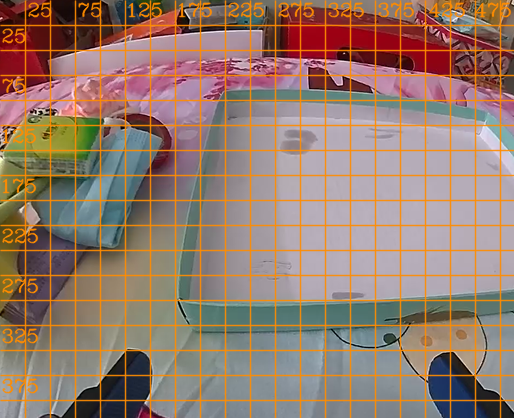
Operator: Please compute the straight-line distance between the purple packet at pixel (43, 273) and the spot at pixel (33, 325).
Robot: Close to 3.2 centimetres.
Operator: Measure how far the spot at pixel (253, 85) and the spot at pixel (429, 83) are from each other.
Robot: About 26.1 centimetres, straight-line.
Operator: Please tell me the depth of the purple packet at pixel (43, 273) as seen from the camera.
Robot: Roughly 16.9 centimetres.
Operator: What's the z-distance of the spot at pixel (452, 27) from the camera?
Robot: That's 55.8 centimetres.
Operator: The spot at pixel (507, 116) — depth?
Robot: Its depth is about 36.8 centimetres.
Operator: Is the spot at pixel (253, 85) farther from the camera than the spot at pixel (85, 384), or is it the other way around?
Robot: The spot at pixel (253, 85).
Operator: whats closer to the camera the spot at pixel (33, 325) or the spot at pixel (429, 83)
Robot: The spot at pixel (33, 325) is nearer.
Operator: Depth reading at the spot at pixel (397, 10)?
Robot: Around 70.1 centimetres.
